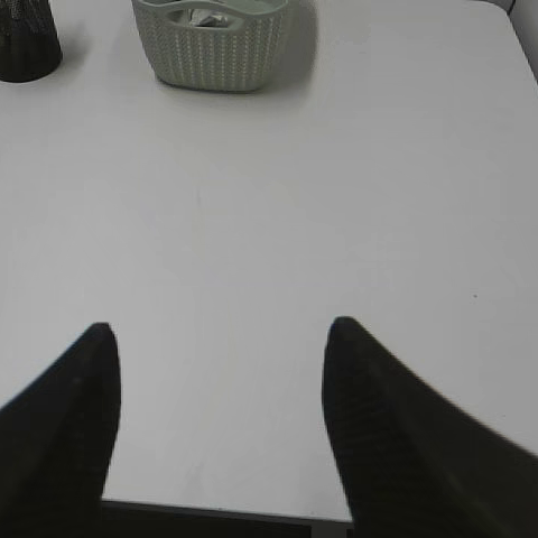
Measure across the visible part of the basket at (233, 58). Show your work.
Real size: about 13.0 cm
Edge pixels: (144, 45), (285, 45)
Size in pixels = 285 - 144 = 141 px
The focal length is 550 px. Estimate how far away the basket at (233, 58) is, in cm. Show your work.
Distance from the camera = focal length * real size / size in pixels = 550 * 13.0 / 141 = 50.7 cm
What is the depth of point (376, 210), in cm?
43.7
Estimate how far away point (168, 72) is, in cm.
52.5
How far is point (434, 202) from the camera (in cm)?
44.3
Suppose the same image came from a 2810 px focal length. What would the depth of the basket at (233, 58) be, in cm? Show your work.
Distance from the camera = focal length * real size / size in pixels = 2810 * 13.0 / 141 = 259.1 cm
